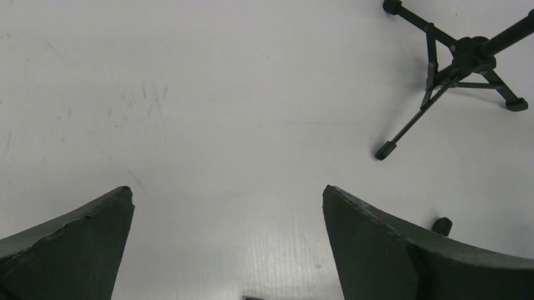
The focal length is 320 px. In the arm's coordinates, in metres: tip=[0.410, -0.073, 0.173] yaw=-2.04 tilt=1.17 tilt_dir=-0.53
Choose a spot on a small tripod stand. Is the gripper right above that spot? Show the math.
Small tripod stand: at (473, 50)
Going straight down, the gripper lands at: (209, 221)
Offset right in the image ≈ 0.230 m
Offset up in the image ≈ 0.147 m
Image right, in the arm's axes = (cos(yaw), sin(yaw)) = (cos(-2.04), sin(-2.04)) = (-0.452, -0.892)
Image up, in the arm's axes = (-sin(yaw), cos(yaw)) = (0.892, -0.452)
Move = offset right * image right + offset up * image up = 0.230 * (-0.452, -0.892) + 0.147 * (0.892, -0.452) = (0.027, -0.272) m
Goal = tip + move = (0.410, -0.073) + (0.027, -0.272) = (0.437, -0.345) m
Length of the move = sqrt(0.027^2 + (-0.272)^2) = 0.273 m
Lined up (within 0.02 m)? 0.273 >= 0.02, so no
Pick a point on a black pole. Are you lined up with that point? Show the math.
Black pole: at (510, 34)
Going straight down, the gripper lands at: (209, 221)
Offset right in the image ≈ 0.235 m
Offset up in the image ≈ 0.143 m
Image right, in the arm's axes = (cos(yaw), sin(yaw)) = (cos(-2.04), sin(-2.04)) = (-0.452, -0.892)
Image up, in the arm's axes = (-sin(yaw), cos(yaw)) = (0.892, -0.452)
Move = offset right * image right + offset up * image up = 0.235 * (-0.452, -0.892) + 0.143 * (0.892, -0.452) = (0.021, -0.274) m
Goal = tip + move = (0.410, -0.073) + (0.021, -0.274) = (0.431, -0.347) m
Length of the move = sqrt(0.021^2 + (-0.274)^2) = 0.275 m
Lined up (within 0.02 m)? 0.275 >= 0.02, so no
